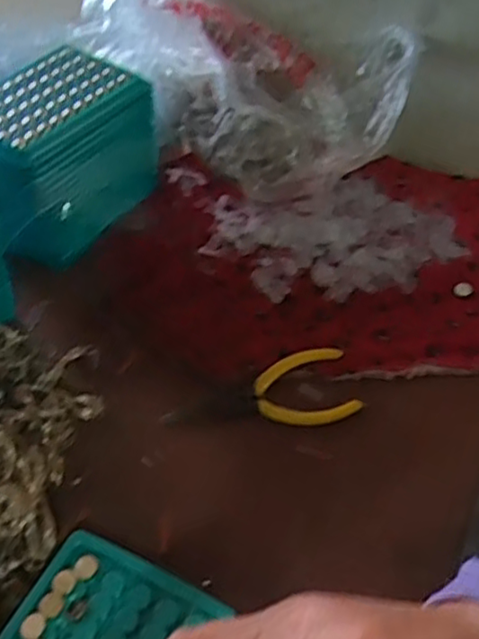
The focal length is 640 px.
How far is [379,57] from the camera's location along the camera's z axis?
0.517 metres

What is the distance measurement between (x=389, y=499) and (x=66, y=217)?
0.286 meters

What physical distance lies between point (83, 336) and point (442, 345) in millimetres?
251

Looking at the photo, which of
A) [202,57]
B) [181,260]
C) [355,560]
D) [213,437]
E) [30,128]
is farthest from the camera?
[202,57]

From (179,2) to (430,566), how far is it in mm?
479

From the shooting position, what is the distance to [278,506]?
37.0 cm

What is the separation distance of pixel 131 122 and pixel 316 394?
25.8 cm

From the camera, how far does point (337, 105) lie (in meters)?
0.538

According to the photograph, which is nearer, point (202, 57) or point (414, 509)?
point (414, 509)

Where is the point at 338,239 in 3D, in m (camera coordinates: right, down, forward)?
(0.078, -0.063, 0.503)

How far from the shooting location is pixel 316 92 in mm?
552

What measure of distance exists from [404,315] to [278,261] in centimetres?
10.4

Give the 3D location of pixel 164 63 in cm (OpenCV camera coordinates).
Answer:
(-6.8, -23.5, 58.3)

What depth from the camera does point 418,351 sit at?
0.431 metres

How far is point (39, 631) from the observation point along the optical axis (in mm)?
308

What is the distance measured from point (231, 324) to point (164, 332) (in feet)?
0.154

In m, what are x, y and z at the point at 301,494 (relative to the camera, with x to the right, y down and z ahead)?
(0.036, 0.102, 0.375)

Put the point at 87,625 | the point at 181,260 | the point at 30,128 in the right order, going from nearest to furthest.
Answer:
the point at 87,625 → the point at 30,128 → the point at 181,260

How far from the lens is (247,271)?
48.5cm

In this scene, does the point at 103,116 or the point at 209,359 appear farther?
the point at 103,116

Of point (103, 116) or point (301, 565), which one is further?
point (103, 116)

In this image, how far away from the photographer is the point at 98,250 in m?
0.495

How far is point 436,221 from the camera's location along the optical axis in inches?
20.51
